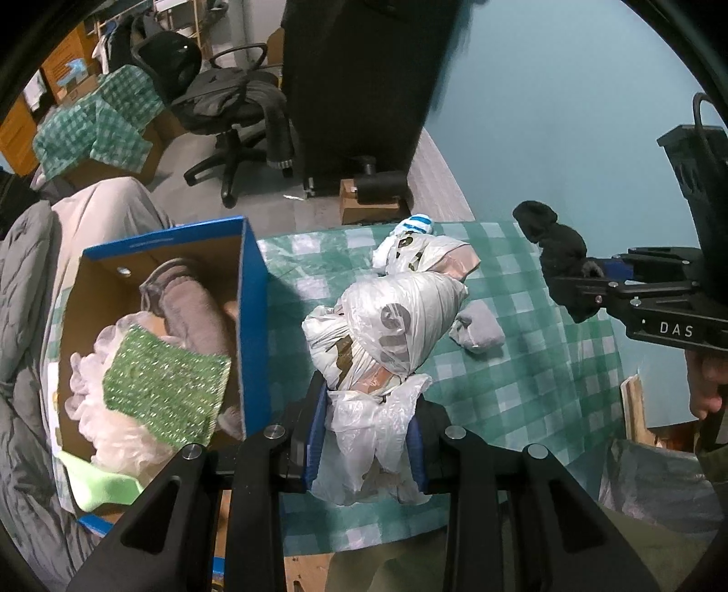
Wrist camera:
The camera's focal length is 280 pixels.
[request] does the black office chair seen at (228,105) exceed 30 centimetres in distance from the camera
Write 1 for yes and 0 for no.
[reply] 1
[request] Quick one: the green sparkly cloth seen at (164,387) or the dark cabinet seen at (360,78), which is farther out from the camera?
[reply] The dark cabinet.
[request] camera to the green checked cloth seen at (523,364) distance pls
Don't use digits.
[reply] Thirty-one centimetres.
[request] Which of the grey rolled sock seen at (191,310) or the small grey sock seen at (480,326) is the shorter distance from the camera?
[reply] The grey rolled sock.
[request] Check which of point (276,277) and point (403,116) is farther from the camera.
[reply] Point (403,116).
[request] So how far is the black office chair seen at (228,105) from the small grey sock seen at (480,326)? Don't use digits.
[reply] One hundred six centimetres.
